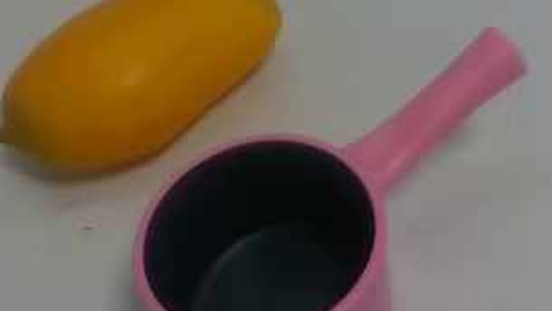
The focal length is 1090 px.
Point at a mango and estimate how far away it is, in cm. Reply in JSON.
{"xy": [131, 71], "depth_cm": 42.3}
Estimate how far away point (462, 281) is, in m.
0.412
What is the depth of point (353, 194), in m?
0.389
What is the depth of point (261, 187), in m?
0.409
